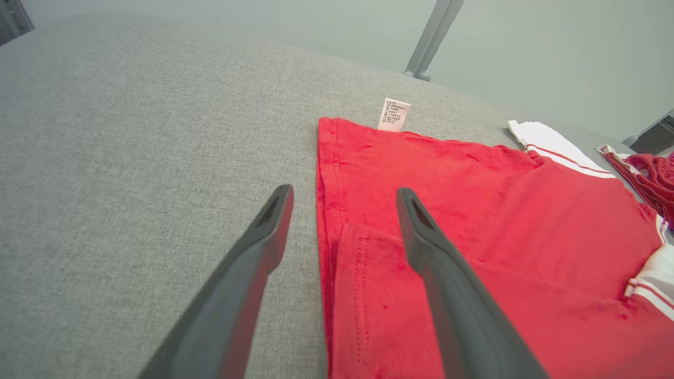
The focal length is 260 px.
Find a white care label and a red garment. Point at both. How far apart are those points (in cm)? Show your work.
White care label: pixel (396, 108), depth ≈ 23.8 cm
Red garment: pixel (551, 230), depth ≈ 22.6 cm
Gap across the image ≈ 17.7 cm
Depth gap = 23.8 − 22.6 = 1.2 cm
Straight-line distance = √(gap across the image² + depth gap²) = √(17.7² + 1.2²) = 17.7 cm
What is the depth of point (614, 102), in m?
0.79
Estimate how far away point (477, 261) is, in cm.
18.7
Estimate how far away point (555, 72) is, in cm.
70.3
